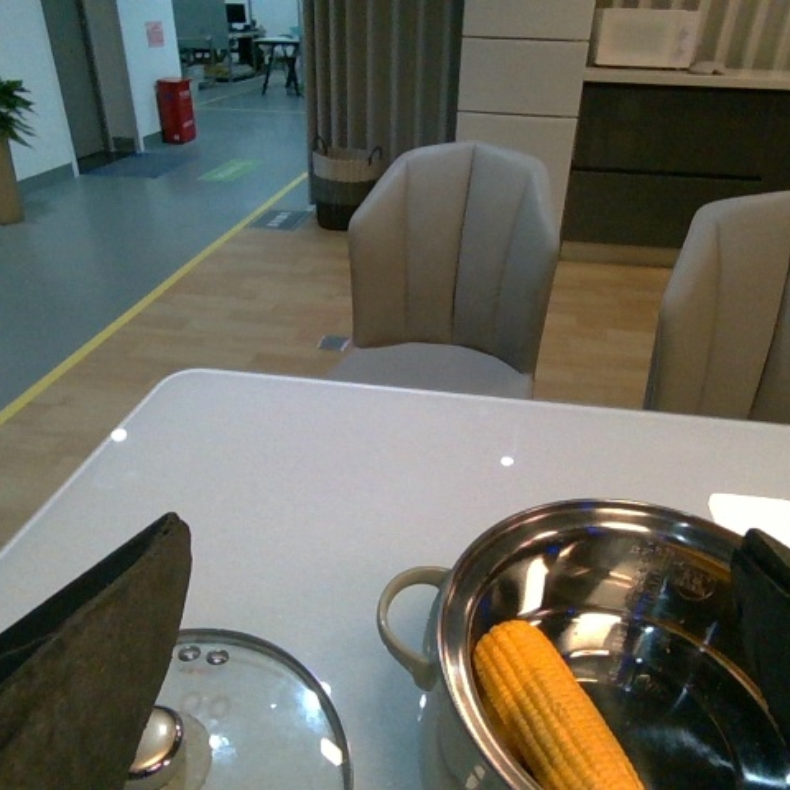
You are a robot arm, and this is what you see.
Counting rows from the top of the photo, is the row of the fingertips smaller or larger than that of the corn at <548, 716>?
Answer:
smaller
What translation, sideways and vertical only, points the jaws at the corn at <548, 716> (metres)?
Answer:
0.070 m right; 0.246 m down
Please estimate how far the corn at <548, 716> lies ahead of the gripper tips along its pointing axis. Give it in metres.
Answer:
approximately 0.139 m
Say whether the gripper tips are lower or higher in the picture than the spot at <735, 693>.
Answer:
higher
